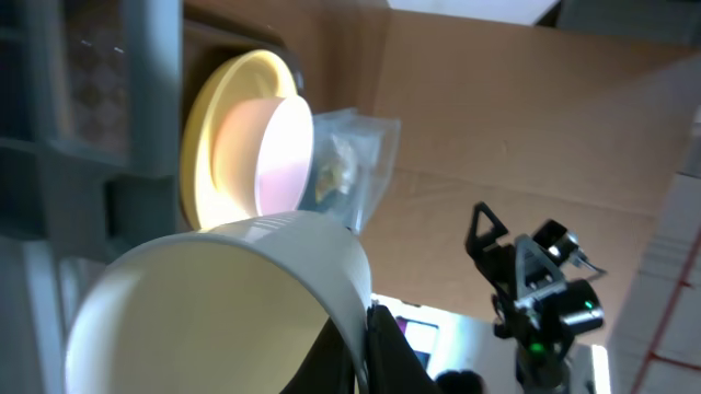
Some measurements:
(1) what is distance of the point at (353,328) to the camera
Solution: 77 millimeters
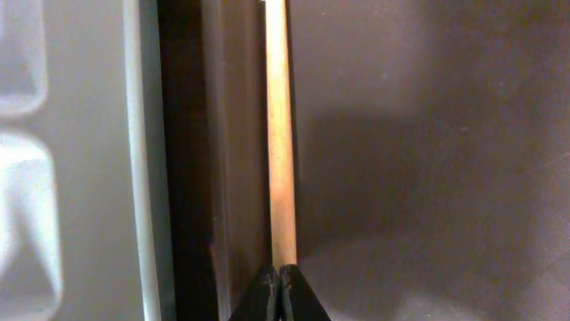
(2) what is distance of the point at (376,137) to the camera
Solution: 94 millimeters
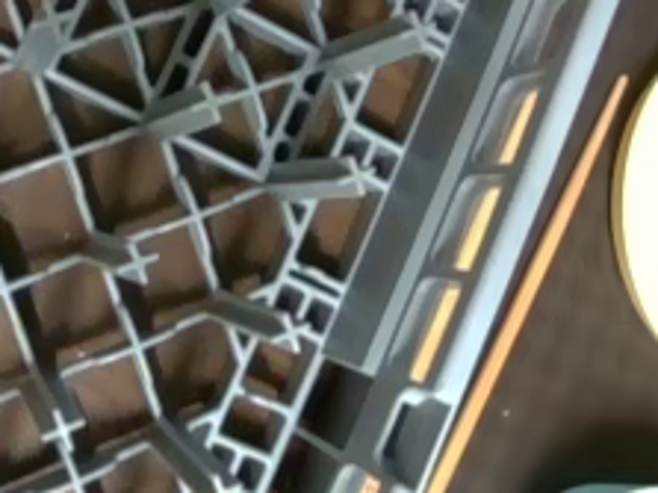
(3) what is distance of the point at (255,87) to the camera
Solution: 368 millimeters
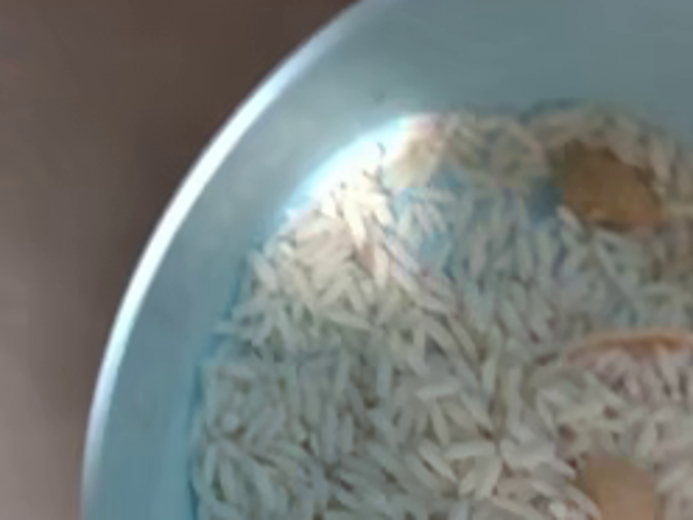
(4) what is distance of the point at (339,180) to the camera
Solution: 119 millimeters
